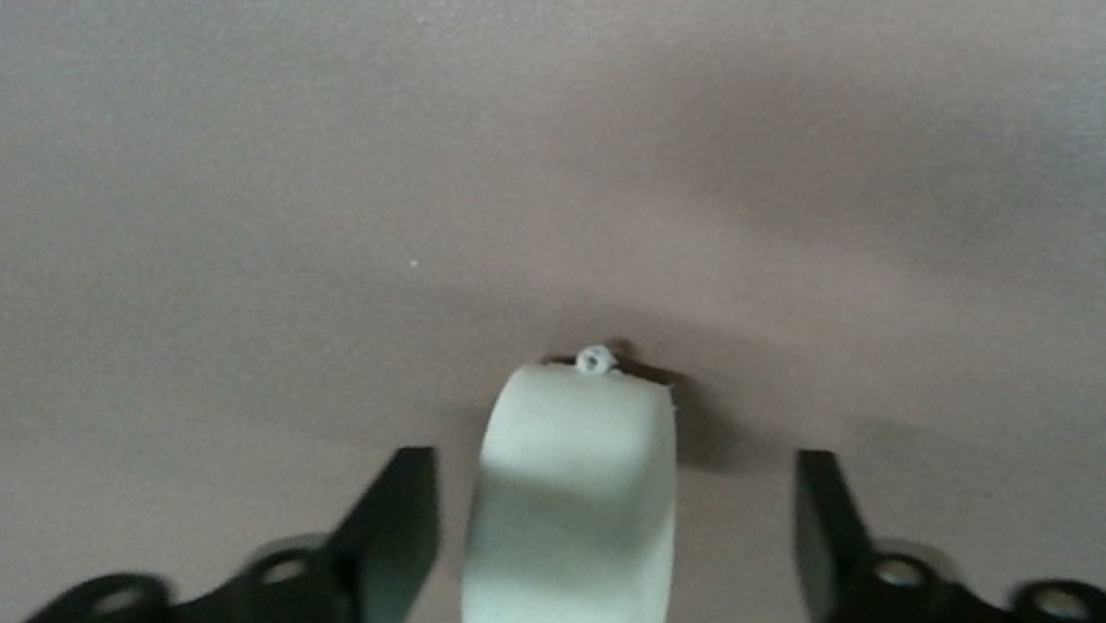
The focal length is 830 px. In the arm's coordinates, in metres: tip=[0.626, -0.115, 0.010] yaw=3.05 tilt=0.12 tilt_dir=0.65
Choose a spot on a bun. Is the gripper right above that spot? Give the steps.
Bun: pixel (572, 525)
Going straight down, the gripper lands at: (613, 515)
Offset right in the image: about -0.002 m
Offset up in the image: about 0.014 m
Image right, in the arm's axes = (cos(yaw), sin(yaw)) = (cos(3.05), sin(3.05)) = (-0.996, 0.091)
Image up, in the arm's axes = (-sin(yaw), cos(yaw)) = (-0.091, -0.996)
Move = offset right * image right + offset up * image up = -0.002 * (-0.996, 0.091) + 0.014 * (-0.091, -0.996) = (0.001, -0.014) m
Goal = tip + move = (0.626, -0.115) + (0.001, -0.014) = (0.627, -0.129) m
Distance to move = sqrt(0.001^2 + (-0.014)^2) = 0.014 m
Lined up (within 0.02 m)? 0.014 < 0.02, so yes
